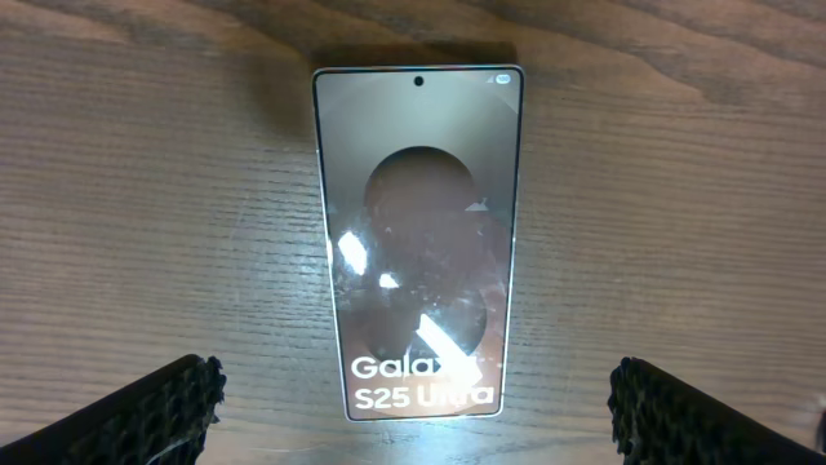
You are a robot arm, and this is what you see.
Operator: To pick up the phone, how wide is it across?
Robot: ~0.076 meters.
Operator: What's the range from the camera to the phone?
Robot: ~0.153 meters.
